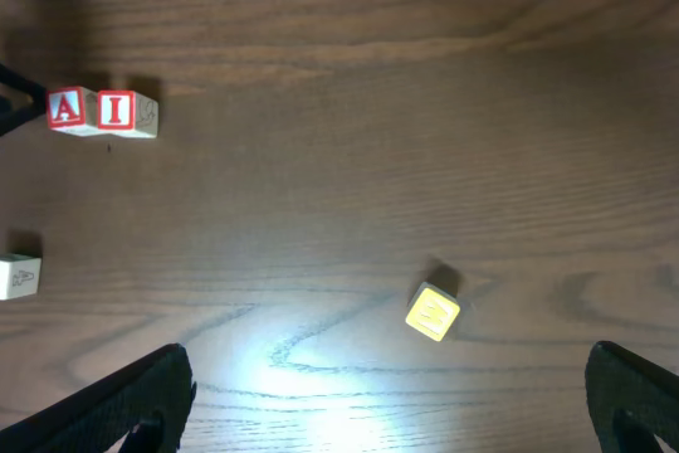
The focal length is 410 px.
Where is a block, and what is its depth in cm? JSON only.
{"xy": [128, 108], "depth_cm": 30.4}
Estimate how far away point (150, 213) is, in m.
0.338
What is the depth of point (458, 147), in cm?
32.3
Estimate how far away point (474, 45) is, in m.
0.320
